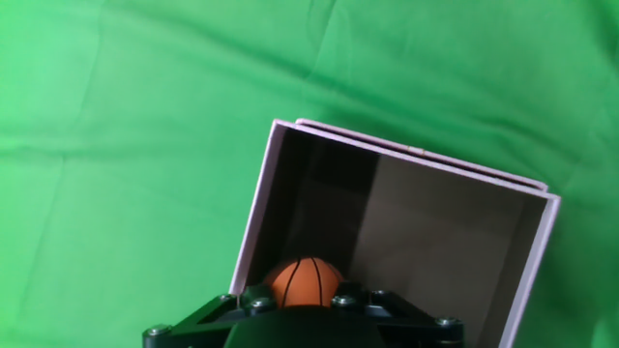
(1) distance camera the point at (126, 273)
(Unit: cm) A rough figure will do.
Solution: ~35 cm.
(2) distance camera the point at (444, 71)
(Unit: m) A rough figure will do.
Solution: ~0.29 m.
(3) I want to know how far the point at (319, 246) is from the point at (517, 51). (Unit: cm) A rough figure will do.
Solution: ~18 cm.
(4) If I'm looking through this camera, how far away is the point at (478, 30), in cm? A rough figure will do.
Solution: ~28 cm.
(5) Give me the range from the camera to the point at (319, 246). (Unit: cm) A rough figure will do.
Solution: ~30 cm.
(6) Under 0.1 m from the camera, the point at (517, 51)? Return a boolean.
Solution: False
